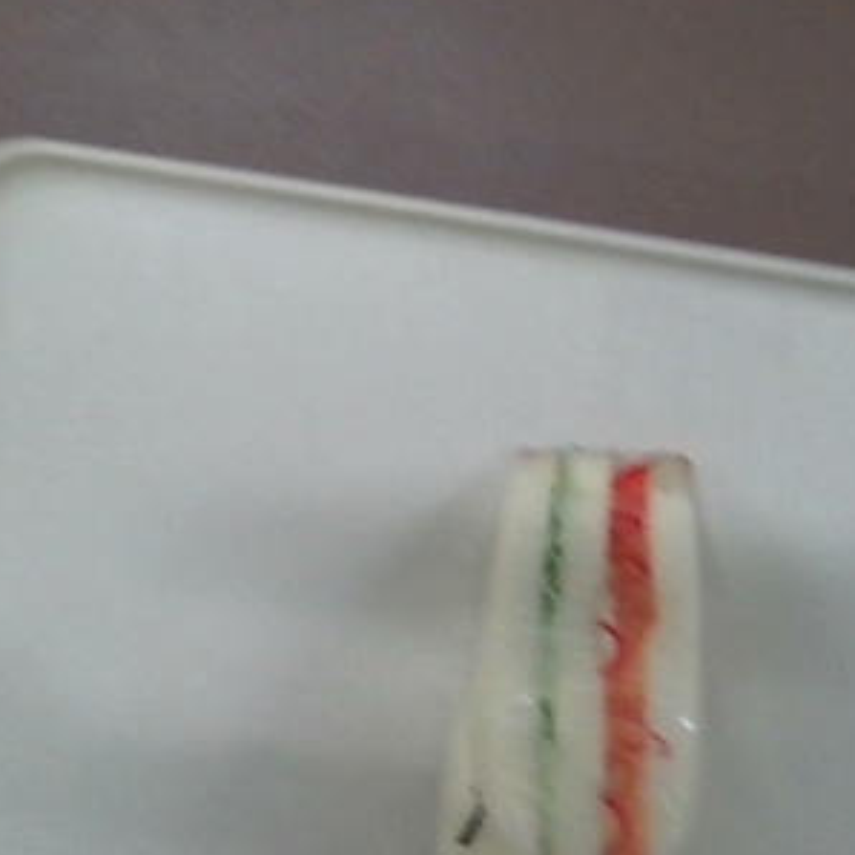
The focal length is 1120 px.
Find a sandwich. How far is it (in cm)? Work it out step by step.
Position in the image: (583, 724)
Edge pixels: (457, 715), (701, 752)
Size in the image = sqrt((701 - 457)^2 + (752 - 715)^2) = 247 px
True size: about 5.8 cm
Distance = focal length * true size / size in the image = 1120 * 5.8 / 247 = 26.3 cm
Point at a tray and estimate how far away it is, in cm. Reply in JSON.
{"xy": [190, 466], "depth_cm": 31.5}
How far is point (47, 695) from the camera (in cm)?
33.6
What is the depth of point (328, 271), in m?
0.299
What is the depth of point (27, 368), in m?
0.311
